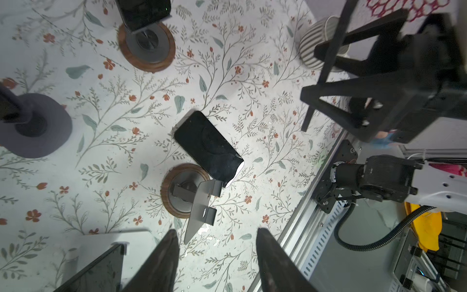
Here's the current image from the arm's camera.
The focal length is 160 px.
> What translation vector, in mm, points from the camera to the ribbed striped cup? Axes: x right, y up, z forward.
[226, 233, 359]
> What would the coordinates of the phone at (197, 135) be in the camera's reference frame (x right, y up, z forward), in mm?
[-43, 16, 311]
